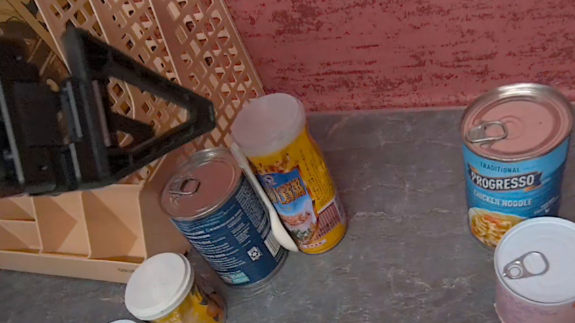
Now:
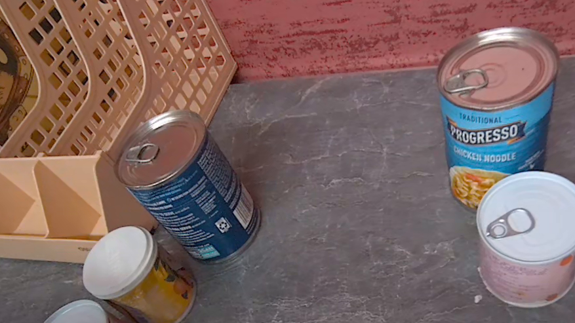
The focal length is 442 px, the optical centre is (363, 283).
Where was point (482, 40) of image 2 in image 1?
[502, 93]
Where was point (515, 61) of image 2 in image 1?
[533, 115]
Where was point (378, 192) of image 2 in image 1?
[400, 227]
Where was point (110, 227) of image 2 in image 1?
[150, 250]
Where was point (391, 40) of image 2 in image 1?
[414, 82]
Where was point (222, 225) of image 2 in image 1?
[254, 253]
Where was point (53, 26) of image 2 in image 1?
hidden
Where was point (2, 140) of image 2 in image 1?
hidden
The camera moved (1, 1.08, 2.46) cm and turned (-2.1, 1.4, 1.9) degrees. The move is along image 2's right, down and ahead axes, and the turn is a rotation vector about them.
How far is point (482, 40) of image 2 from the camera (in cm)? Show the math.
In image 1: (502, 93)
Lens distortion: small, but non-square pixels can throw off triangulation
Depth by eye ≈ 34.0 cm
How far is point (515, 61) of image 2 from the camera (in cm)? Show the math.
In image 1: (533, 115)
Lens distortion: small, but non-square pixels can throw off triangulation
Depth by eye ≈ 32.1 cm
